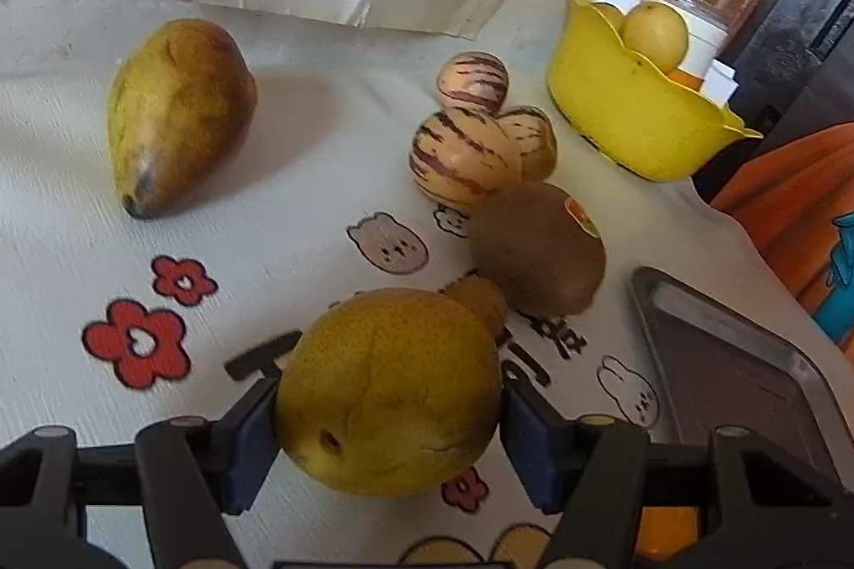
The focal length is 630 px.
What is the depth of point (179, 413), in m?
0.151
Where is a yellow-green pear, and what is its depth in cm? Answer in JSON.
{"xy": [387, 392], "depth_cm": 12.0}
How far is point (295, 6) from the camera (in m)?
0.286
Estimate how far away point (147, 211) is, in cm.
18.8
